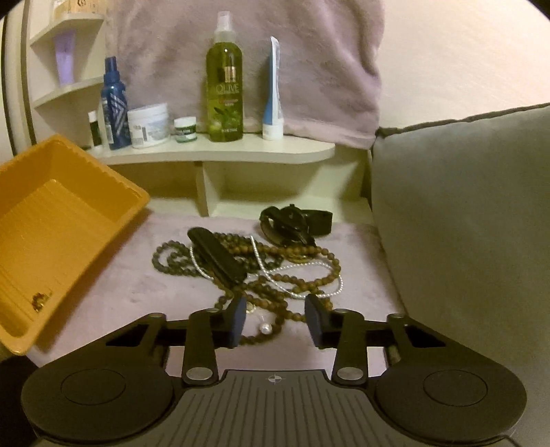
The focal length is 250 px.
How much is the distance from the point at (318, 113) to the blue-and-white tube located at (273, 93)? Give it in centimeters. Reply in plain English. The distance separating the point at (318, 113) and the blue-and-white tube located at (273, 93) is roughly 7.0 cm.
Give the pixel coordinates of a green olive-oil spray bottle. (225, 86)
depth of the grey cushion
Give it in centimeters. Reply in plain English. From where the picture was taken, the grey cushion is about 14.8 cm away.
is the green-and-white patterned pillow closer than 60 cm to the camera I can't see the green-and-white patterned pillow here.
